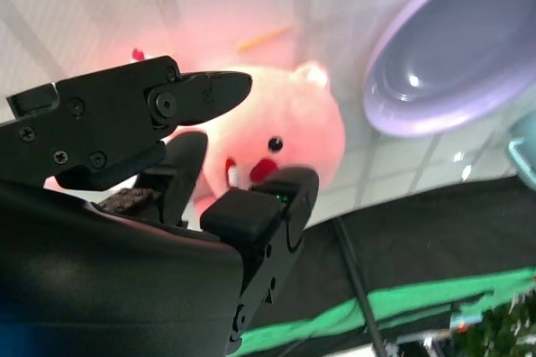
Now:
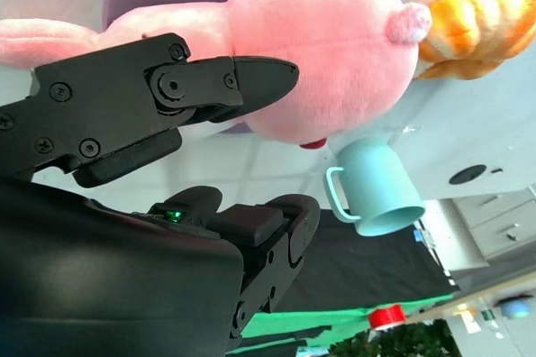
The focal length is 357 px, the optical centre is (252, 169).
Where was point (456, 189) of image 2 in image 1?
out of view
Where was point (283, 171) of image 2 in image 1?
[455, 153]
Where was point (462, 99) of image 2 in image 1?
out of view
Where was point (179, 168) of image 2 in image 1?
[369, 168]
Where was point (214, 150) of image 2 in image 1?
[400, 147]
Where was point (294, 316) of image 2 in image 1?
[457, 285]
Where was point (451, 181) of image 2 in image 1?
out of view
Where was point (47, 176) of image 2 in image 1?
hidden
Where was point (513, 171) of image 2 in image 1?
out of view
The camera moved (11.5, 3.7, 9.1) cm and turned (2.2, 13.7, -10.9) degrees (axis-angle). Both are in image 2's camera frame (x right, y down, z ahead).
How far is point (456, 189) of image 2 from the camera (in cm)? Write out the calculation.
Same point in image 1: out of view, so can't triangulate
Depth ≈ 61.4 cm
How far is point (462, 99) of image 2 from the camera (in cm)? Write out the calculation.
Same point in image 1: out of view, so can't triangulate
Depth ≈ 39.1 cm
